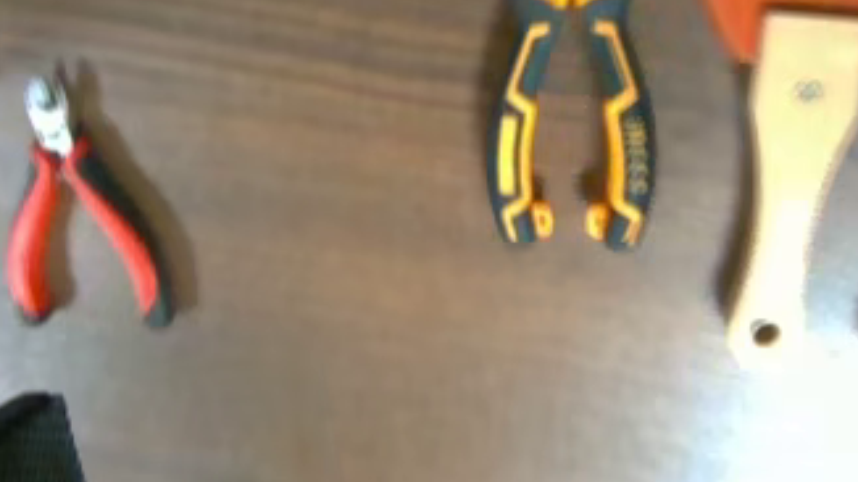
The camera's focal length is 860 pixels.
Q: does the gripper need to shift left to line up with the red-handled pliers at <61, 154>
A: Yes
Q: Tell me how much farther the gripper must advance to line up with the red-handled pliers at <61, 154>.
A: 22.5 centimeters
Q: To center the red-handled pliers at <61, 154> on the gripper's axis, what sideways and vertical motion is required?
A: Left 16.5 centimeters, down 7.8 centimeters
